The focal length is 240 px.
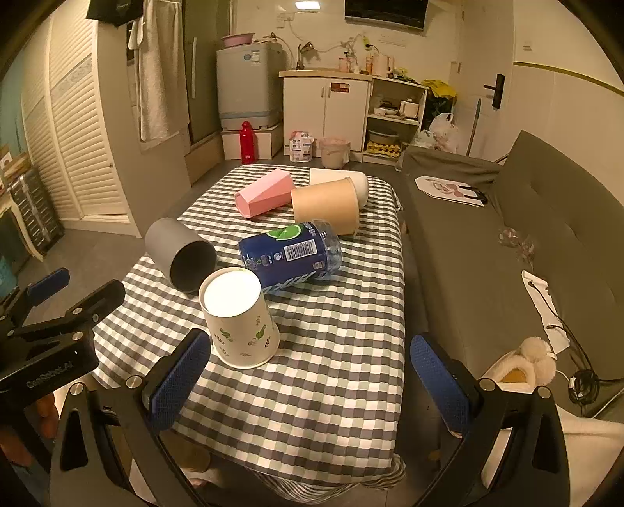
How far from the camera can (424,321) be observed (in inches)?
31.98

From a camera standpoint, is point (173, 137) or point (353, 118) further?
point (353, 118)

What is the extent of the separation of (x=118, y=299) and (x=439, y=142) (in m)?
2.19

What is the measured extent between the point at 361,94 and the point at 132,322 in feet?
6.67

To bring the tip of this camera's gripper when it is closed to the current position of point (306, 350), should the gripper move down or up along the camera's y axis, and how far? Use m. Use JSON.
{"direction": "down", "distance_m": 0.052}

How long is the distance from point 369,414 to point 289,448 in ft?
0.25

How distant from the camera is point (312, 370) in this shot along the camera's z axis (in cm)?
21.5

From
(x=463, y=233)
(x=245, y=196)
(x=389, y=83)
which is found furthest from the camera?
(x=389, y=83)

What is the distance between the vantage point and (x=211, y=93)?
152.0 cm

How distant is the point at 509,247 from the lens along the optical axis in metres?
0.69

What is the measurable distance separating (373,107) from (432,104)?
534 mm

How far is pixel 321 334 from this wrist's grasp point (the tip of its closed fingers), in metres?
0.12

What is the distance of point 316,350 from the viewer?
232mm

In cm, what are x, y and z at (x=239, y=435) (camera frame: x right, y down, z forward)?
(-6.3, 15.1, 16.2)

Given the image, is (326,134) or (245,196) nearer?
(245,196)

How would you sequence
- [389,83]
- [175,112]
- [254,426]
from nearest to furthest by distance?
[254,426], [175,112], [389,83]

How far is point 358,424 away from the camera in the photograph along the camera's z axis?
17.5 cm

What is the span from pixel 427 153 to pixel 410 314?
2.563 ft

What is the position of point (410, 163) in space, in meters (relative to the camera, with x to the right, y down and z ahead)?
(0.491, -0.489, 1.057)

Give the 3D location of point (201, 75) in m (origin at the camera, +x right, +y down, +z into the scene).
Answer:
(-0.859, -1.441, 1.292)

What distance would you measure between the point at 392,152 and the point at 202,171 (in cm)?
163.7

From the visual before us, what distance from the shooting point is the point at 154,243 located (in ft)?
0.86

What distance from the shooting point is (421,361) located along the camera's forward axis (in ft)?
0.30

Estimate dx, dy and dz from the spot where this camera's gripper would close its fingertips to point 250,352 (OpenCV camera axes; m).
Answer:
(-0.056, 0.044, 0.069)

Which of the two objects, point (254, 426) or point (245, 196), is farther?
point (245, 196)

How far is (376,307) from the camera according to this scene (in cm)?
27.0

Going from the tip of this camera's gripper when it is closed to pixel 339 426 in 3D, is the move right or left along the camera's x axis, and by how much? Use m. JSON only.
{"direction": "right", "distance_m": 0.023}
